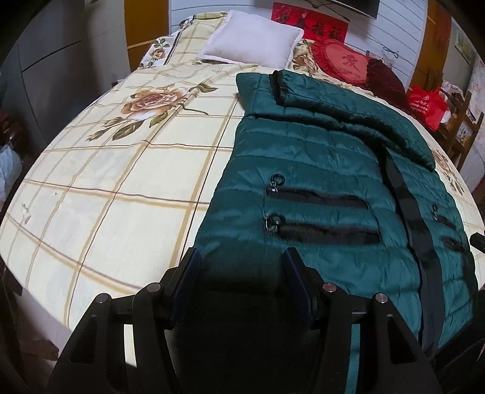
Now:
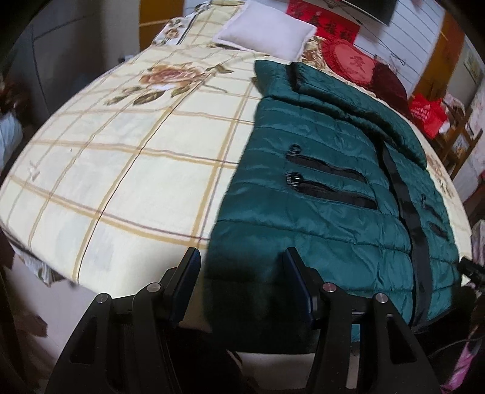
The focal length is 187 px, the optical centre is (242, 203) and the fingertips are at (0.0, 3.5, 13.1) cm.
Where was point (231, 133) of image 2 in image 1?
[208, 165]
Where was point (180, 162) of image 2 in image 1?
[152, 207]
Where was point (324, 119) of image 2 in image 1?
[315, 133]
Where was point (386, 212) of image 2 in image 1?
[391, 244]
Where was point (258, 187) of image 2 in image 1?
[228, 240]
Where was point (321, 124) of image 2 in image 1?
[311, 141]
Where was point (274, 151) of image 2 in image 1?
[251, 187]
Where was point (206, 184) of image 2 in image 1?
[178, 232]
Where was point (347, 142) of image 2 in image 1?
[344, 158]
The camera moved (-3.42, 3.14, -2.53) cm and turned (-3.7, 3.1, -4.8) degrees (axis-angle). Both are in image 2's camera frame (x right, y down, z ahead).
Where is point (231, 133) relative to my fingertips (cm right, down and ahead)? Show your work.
In image 1: (208, 165)
Lens distortion: small
With the camera's turn undone = (208, 165) rotated by (3.7, -3.1, 4.8) degrees = (201, 149)
Shift in x = 201 - 231 = -30 px
Pixels from centre = 201 - 242 = -41 px
Depth = (focal length * move right - pixels from centre * move ahead) / shift = (187 * (-3.42) - (-41) * (-2.53)) / (-30) = (-639.54 - 103.73) / (-30) = -743.27 / (-30) = 24.8 cm
Right of the camera ≈ -1.5 cm
Down from the camera ≈ -9.8 cm
From the fingertips = (right, down, depth) - fingertips = (-1.5, -9.8, 24.8) - (0.0, 3.5, 13.1) = (-1.5, -13.3, 11.7) cm
Between the fingers? no
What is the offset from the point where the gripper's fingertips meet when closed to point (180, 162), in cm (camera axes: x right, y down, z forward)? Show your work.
In image 1: (152, 207)
Lens distortion: too large to triangulate
Estimated depth ≈ 20.3 cm
Right of the camera ≈ -7.1 cm
Down from the camera ≈ -4.8 cm
From the fingertips = (right, down, depth) - fingertips = (-7.1, -4.8, 20.3) - (0.0, 3.5, 13.1) = (-7.1, -8.3, 7.2) cm
Between the fingers? no
